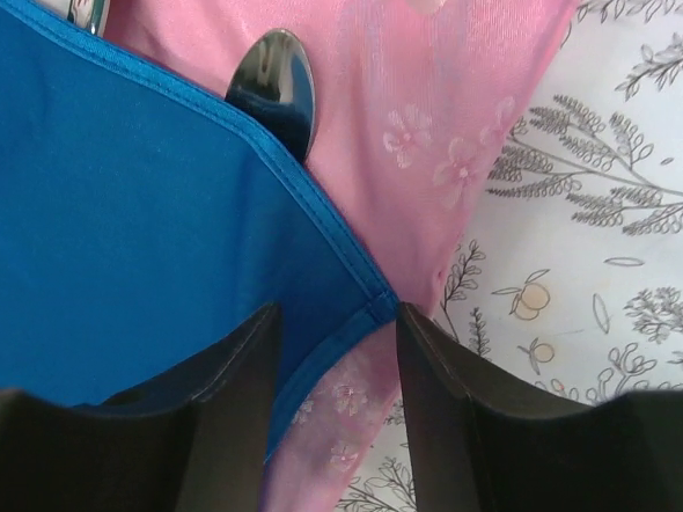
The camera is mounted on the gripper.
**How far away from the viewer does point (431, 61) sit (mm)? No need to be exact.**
It's about 137 millimetres away.

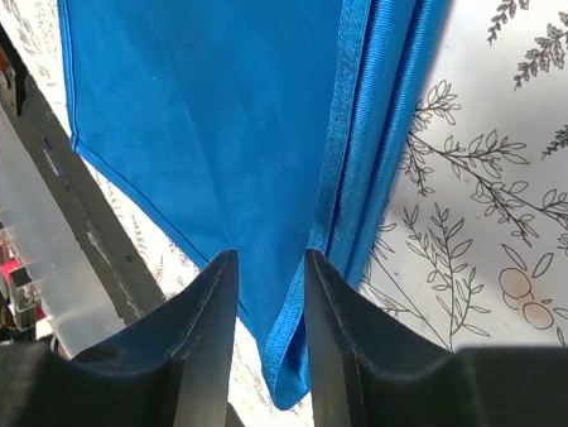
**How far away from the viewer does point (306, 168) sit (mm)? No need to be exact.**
It's about 181 millimetres away.

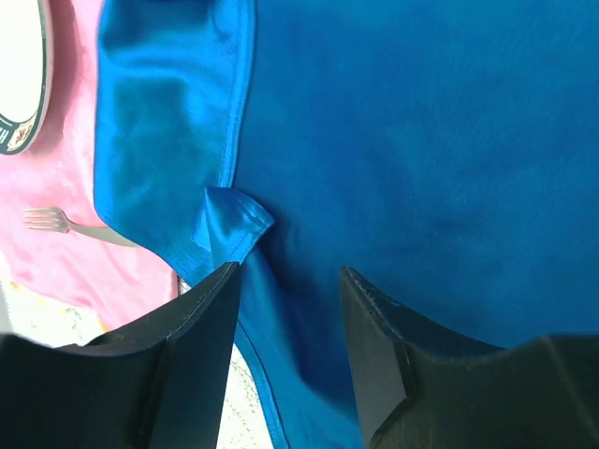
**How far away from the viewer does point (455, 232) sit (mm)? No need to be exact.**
It's about 143 millimetres away.

